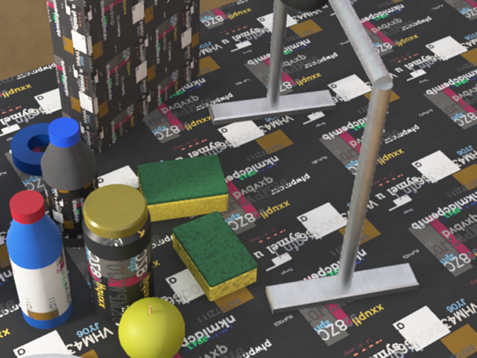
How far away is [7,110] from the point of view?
1.119 m

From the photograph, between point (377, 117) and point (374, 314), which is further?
point (374, 314)

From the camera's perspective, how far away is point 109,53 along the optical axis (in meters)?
0.992

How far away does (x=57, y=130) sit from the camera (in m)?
0.875

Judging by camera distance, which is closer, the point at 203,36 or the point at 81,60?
the point at 81,60

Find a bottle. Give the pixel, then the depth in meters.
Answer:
(38, 262), 0.818 meters

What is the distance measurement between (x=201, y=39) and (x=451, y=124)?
36.2cm

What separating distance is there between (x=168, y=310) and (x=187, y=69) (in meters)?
0.406

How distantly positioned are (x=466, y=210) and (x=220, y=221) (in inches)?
11.48

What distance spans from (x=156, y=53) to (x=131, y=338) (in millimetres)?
384

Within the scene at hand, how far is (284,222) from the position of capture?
39.53 inches

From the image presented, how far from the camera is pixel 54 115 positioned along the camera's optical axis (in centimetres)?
111.6

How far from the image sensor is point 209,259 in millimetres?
924

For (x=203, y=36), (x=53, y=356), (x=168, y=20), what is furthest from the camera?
(x=203, y=36)

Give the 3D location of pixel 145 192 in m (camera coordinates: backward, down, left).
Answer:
(-0.982, 0.014, 0.103)

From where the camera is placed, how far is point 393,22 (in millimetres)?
1282

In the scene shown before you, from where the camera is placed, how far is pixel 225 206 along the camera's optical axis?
100.4 cm

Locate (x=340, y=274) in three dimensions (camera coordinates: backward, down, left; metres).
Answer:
(-0.910, 0.098, -0.105)
